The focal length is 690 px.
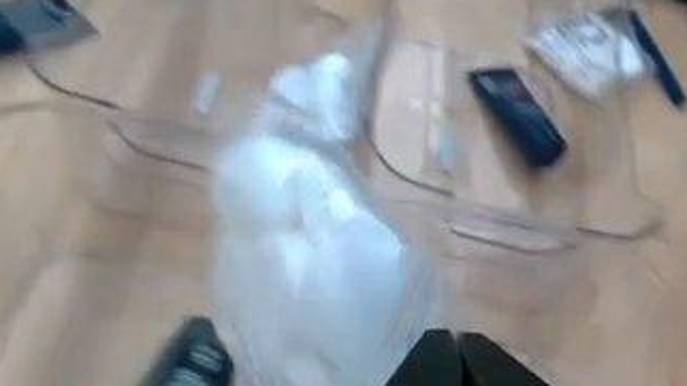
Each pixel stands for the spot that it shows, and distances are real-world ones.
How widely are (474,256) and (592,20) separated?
0.277m

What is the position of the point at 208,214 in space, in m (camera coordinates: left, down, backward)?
(0.083, 0.014, -0.437)

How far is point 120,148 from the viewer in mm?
453

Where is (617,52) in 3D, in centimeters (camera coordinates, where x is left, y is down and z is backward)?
(-23.5, -12.0, -58.4)

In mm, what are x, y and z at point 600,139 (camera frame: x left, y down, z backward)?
(-210, -43, -555)

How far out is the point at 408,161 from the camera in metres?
0.496

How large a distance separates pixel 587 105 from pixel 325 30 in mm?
227

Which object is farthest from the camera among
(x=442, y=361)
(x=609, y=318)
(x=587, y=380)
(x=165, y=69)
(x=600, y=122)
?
(x=600, y=122)

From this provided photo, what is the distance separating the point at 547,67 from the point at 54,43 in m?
0.383

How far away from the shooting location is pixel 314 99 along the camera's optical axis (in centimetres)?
42.9

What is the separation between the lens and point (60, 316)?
0.379 meters

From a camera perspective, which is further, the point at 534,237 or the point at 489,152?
the point at 489,152

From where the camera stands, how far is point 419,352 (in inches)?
3.72

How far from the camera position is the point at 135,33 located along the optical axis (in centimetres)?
51.5

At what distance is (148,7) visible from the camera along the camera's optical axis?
534 millimetres

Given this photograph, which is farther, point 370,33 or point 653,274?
point 370,33

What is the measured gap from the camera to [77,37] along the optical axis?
502 mm

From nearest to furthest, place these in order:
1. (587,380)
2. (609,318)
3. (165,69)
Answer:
(587,380) → (609,318) → (165,69)

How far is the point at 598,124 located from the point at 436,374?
1.722 feet

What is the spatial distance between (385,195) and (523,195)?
107 millimetres

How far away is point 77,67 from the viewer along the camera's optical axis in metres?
0.485

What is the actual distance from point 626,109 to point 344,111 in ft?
0.960

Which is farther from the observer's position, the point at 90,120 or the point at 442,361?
the point at 90,120
